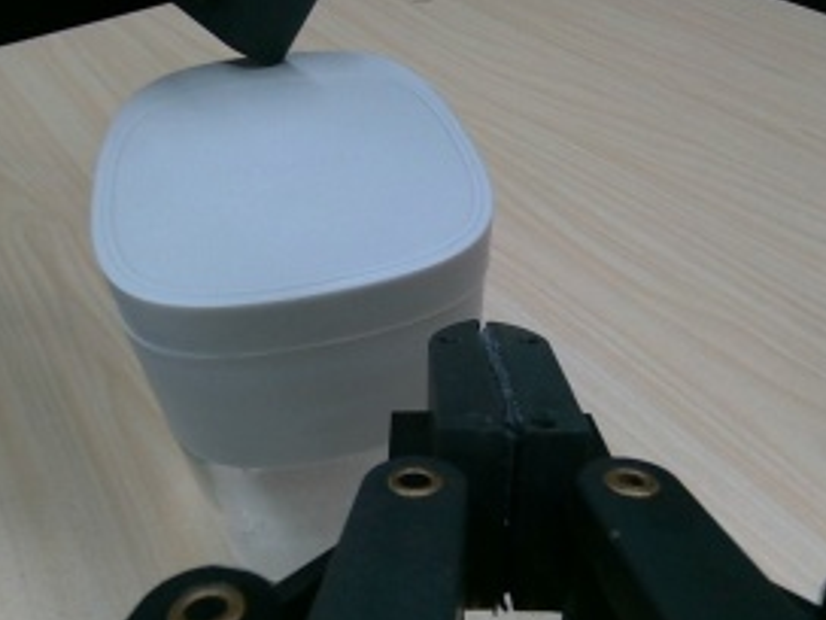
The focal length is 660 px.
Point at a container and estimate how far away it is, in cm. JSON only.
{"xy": [293, 192], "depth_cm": 12.7}
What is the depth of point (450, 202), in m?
0.126
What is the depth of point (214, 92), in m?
0.149
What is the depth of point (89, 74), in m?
0.397
